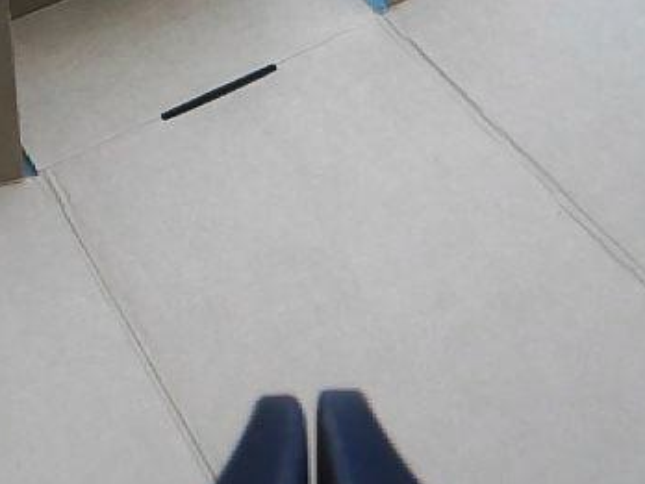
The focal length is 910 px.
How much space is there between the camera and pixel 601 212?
0.377m

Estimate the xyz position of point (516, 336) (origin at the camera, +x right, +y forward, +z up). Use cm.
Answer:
(7.2, 34.6, -3.5)

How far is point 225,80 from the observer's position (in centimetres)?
43.3

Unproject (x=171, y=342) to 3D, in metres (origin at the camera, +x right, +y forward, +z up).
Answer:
(-0.058, 0.353, -0.039)

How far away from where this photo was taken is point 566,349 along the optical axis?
34.2 centimetres

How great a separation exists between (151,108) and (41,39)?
80 mm

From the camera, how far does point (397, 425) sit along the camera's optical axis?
0.329 m

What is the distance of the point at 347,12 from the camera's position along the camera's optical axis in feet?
1.496

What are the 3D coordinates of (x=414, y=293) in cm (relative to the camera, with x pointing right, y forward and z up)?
(3.6, 35.9, -2.0)

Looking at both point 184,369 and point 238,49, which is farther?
point 238,49

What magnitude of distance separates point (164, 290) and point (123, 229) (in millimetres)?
37

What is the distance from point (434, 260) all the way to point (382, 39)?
13.1 cm

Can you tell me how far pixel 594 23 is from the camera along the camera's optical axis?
0.440 meters

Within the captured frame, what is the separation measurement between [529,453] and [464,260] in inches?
3.20

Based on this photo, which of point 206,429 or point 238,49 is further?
point 238,49

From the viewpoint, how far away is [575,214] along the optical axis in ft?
1.244

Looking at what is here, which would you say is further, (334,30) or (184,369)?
(334,30)

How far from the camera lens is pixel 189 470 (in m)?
0.323

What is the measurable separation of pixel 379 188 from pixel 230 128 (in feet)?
0.249

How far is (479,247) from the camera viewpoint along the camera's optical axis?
0.370 m

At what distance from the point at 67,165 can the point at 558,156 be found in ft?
0.707
